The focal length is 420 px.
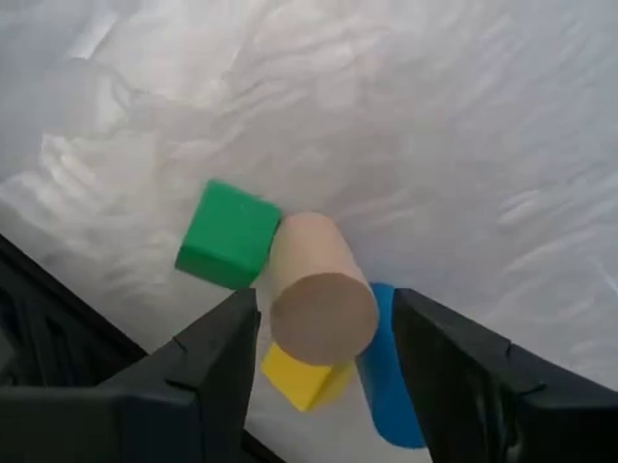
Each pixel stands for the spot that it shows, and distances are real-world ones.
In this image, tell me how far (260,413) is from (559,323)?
14.4 cm

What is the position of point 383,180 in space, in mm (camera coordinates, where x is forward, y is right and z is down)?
(164, 28, -20)

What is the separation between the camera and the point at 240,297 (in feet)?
0.31

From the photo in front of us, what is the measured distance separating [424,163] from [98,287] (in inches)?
5.54

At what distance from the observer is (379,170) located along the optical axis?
163 millimetres

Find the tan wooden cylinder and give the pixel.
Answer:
(321,306)

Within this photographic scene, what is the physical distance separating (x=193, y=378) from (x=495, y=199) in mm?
148

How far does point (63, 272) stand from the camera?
0.16 metres

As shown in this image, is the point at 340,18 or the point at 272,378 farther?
the point at 272,378

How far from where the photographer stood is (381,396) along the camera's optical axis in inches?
4.97

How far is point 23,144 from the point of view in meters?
0.14

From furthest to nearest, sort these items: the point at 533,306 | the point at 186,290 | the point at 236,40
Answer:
the point at 533,306, the point at 186,290, the point at 236,40

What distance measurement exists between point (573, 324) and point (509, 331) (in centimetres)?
2.9

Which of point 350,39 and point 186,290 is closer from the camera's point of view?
point 350,39

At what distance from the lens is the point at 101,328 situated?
167mm

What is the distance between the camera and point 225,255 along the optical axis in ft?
0.47

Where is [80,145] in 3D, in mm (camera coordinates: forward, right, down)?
(147, -85, -32)

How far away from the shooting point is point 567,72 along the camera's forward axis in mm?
158
